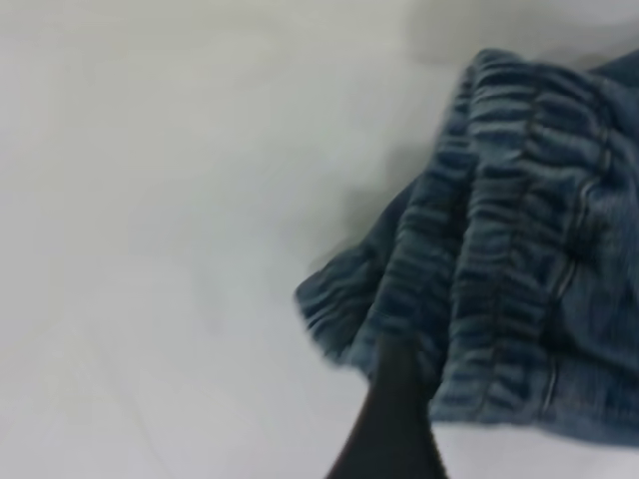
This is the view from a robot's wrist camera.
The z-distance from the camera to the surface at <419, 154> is 0.276 m.
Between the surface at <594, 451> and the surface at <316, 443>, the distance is 0.141 m.
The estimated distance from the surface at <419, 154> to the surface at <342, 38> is 0.061 m.
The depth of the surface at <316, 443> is 0.336 m.
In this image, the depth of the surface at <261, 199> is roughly 0.302 m.
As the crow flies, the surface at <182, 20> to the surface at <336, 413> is 0.211 m.
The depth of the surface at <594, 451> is 0.300 m.
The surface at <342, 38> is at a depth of 0.271 m.
